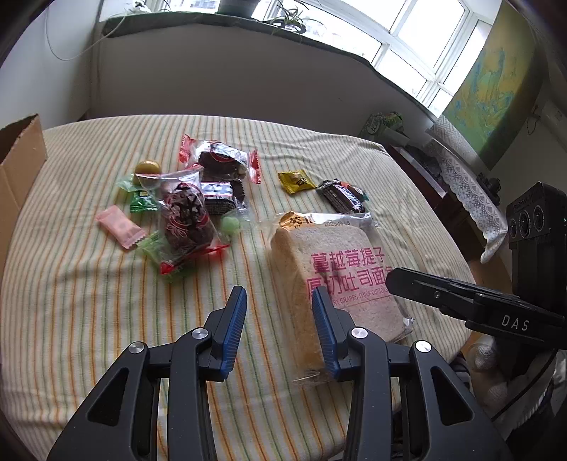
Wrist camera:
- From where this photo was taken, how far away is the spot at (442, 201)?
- 65.5 cm
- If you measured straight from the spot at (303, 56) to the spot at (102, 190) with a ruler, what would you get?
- 71.4 cm
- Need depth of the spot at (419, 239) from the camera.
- 27.3 cm
